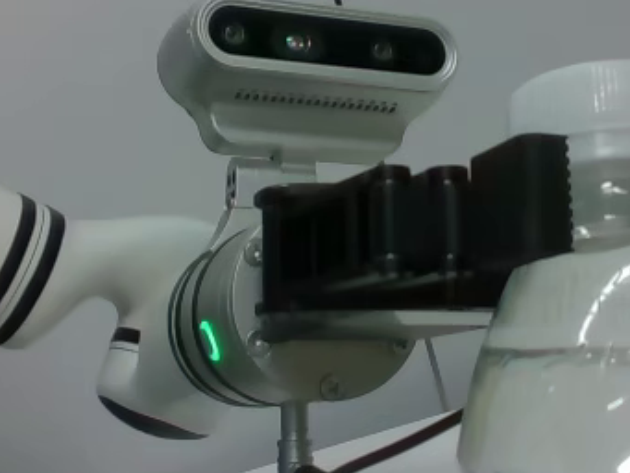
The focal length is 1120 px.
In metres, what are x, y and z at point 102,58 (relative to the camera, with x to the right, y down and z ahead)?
(-0.137, -0.115, 0.728)

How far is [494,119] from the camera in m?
0.745

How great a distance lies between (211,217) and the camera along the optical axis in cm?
74.5

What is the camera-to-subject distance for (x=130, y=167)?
0.740 metres

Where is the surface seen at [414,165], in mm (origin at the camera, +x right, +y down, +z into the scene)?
(68, -48, 754)

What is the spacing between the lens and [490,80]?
2.430ft

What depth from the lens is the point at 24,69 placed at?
2.386 ft

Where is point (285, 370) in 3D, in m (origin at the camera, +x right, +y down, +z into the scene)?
(-0.008, 0.037, 0.309)

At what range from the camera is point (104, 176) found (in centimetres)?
74.1

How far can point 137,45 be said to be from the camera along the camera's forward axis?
28.66 inches

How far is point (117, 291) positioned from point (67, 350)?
33.9 centimetres

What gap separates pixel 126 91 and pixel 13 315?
340 millimetres

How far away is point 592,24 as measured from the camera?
73.3 centimetres

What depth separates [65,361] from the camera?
75.5 cm
